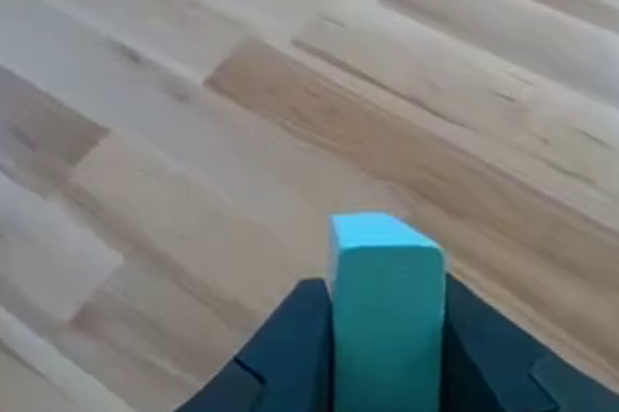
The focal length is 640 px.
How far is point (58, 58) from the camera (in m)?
0.324
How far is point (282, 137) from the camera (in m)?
0.294
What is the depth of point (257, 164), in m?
0.288
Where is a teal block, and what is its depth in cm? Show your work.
Position in the image: (385, 330)
Edge pixels: (334, 335), (442, 335)
Span in pixels = 442 - 334 = 108 px
Actual span ≈ 1.4 cm
Depth = focal length × actual span / span in pixels = 640 × 1.4 / 108 = 8.3 cm
